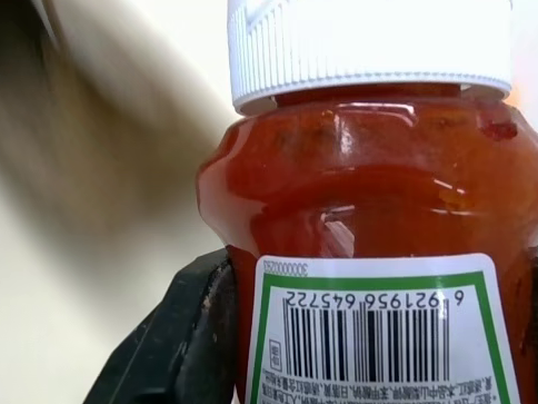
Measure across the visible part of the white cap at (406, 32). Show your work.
True span ≈ 4.7 cm
Endpoints: (227, 32), (510, 32)
Apparent span = 510 − 227 = 283 px
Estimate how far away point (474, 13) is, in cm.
6.6
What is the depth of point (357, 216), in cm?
6.4
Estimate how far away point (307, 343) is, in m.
0.066
